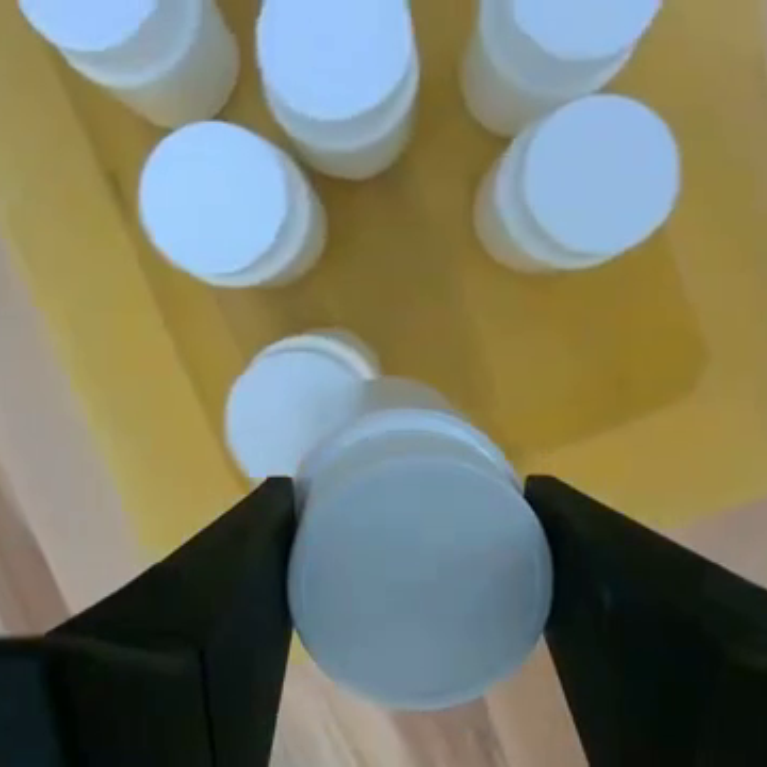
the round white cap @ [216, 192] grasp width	3.5 cm.
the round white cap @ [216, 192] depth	16.1 cm.
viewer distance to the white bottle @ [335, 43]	15.4 cm.
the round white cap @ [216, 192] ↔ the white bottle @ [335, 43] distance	4.3 cm.
